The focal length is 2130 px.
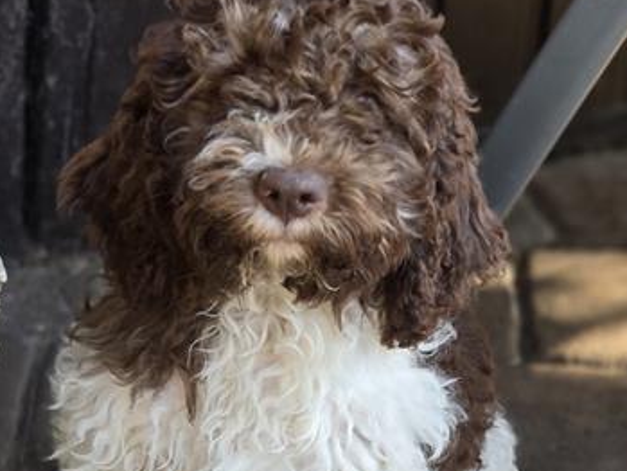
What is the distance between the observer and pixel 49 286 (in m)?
4.38

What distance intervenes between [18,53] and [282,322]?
1459 millimetres

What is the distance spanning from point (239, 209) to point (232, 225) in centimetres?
3

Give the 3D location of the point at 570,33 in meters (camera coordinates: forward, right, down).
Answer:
(3.48, 0.42, -0.33)

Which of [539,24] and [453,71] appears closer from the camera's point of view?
[453,71]

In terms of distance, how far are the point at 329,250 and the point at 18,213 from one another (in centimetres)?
185

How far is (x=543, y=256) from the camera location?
15.2 ft

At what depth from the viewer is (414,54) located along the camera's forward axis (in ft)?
8.96

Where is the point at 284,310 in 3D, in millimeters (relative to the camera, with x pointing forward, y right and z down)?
(2875, -39, 101)

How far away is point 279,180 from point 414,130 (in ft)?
0.72

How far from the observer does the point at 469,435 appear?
10.7 ft

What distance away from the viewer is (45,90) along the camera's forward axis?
166 inches

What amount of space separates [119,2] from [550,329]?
3.63ft

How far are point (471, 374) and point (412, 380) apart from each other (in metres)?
0.28

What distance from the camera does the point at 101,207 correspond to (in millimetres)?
2878

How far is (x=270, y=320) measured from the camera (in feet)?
9.49

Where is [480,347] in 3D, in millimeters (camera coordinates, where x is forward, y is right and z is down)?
(3328, 260, 175)

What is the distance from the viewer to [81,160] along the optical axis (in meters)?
2.88

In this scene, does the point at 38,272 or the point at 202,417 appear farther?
the point at 38,272

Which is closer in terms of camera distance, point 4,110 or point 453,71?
point 453,71

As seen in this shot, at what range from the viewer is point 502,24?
467 cm
